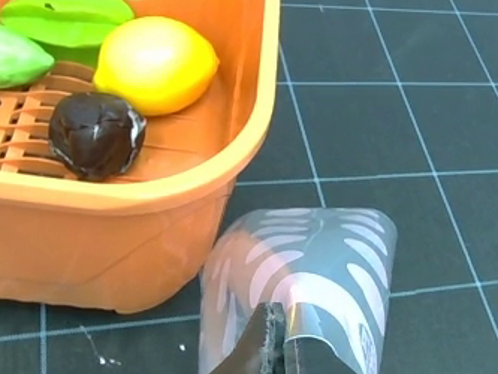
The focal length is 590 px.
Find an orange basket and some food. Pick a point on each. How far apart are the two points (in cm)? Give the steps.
Orange basket: at (42, 243), depth ≈ 27.9 cm
Food: at (160, 63), depth ≈ 40.3 cm
Difference across the image ≈ 12.9 cm
Depth difference = 40.3 − 27.9 = 12.4 cm
Distance = √(difference across the image² + depth difference²) = √(12.9² + 12.4²) = 17.9 cm
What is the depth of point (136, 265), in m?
0.31
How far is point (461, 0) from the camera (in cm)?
65.3
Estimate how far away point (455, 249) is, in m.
0.47
